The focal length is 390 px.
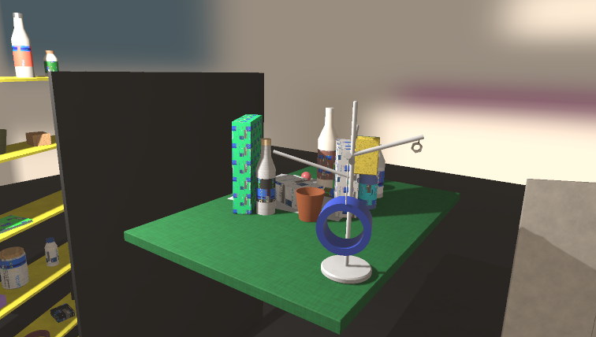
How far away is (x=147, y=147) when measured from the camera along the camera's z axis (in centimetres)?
140.5

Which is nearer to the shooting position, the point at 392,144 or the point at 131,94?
the point at 392,144

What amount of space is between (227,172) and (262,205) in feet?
2.06

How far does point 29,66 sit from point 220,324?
4.533 ft

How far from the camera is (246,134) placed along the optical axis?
114.0cm

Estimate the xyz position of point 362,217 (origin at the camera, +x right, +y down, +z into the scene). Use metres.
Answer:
(0.118, 0.091, 0.727)

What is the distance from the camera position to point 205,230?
3.538 feet

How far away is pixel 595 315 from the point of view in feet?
5.73

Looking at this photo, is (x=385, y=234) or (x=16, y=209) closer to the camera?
(x=385, y=234)

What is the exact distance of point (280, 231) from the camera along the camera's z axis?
3.567 ft

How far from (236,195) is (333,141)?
0.42 m

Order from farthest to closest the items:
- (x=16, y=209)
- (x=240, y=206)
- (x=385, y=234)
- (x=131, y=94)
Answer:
(x=16, y=209)
(x=131, y=94)
(x=240, y=206)
(x=385, y=234)

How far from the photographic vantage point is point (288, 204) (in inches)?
50.43

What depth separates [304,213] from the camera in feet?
3.76

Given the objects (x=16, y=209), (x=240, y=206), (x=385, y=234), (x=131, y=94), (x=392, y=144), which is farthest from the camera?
(x=16, y=209)

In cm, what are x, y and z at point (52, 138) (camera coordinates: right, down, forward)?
(-106.9, -13.2, 169.0)

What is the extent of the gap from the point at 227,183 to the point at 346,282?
1.06 meters

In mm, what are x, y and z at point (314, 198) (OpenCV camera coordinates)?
(46, 87, 1124)

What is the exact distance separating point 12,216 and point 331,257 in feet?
4.26

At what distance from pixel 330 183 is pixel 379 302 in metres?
1.29

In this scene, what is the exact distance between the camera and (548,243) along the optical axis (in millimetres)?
1700

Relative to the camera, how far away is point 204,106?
5.249ft

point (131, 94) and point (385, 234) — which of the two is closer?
point (385, 234)
